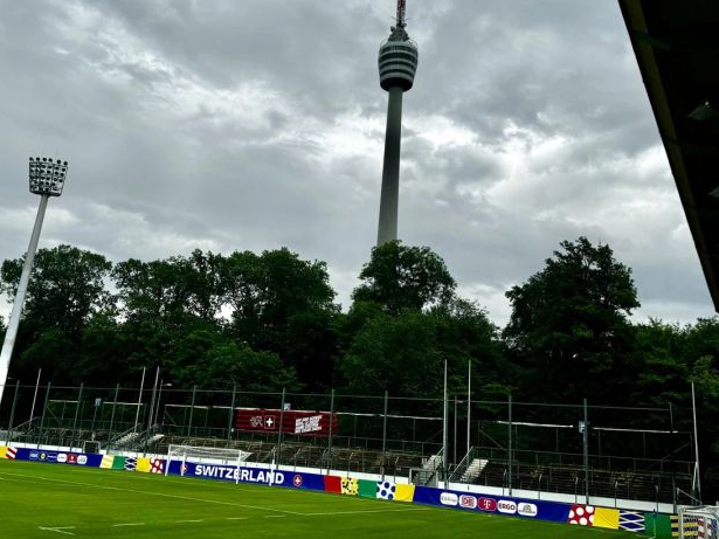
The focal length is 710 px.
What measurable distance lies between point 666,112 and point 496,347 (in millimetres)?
64247

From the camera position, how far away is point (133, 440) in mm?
55933

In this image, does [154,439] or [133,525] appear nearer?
[133,525]

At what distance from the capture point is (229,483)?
39.3 m

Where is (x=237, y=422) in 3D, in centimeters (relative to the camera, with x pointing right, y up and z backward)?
(-894, -1121, -5203)

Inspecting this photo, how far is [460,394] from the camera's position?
58157 millimetres

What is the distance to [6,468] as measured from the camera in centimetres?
3734

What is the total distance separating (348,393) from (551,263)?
2040cm

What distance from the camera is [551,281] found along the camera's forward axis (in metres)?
59.3

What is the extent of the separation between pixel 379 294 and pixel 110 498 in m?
57.0

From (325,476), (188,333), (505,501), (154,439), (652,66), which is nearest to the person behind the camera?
(652,66)

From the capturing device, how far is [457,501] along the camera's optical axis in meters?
33.7

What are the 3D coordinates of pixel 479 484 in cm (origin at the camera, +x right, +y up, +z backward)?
(673, -1212, -4109)

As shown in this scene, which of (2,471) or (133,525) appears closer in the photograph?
(133,525)

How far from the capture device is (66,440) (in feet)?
192

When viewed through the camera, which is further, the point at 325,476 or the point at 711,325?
the point at 711,325

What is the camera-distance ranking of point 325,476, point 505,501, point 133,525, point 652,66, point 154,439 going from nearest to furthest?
point 652,66 < point 133,525 < point 505,501 < point 325,476 < point 154,439

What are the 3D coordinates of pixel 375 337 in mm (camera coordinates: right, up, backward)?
(1320, -5732, -60526)

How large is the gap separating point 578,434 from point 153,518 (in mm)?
37375

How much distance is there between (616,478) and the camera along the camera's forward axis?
3989 centimetres

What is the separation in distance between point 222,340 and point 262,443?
23.9 metres

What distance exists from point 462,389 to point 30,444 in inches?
1402

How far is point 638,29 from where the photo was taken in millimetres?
6804
